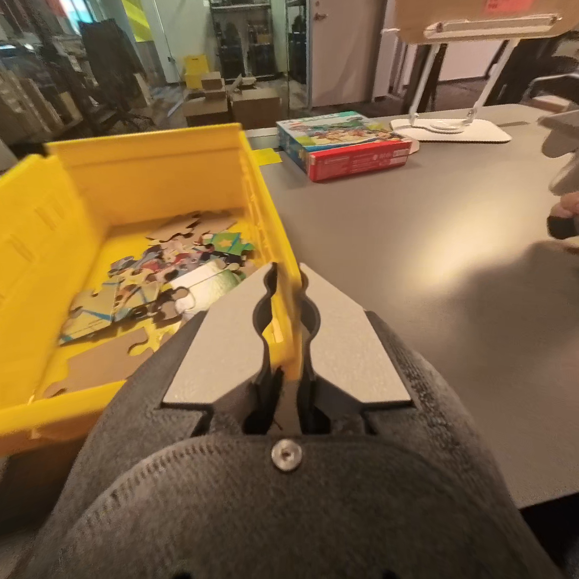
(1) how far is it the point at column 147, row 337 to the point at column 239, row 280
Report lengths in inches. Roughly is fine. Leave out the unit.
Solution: 4
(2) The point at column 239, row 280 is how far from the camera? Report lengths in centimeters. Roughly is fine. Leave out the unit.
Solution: 25
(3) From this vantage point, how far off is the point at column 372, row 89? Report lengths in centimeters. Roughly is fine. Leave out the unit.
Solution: 353
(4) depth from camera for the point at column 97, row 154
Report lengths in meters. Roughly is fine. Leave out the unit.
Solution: 0.27
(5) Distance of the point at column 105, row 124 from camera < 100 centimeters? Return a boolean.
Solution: False
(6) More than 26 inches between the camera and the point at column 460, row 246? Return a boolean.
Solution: False
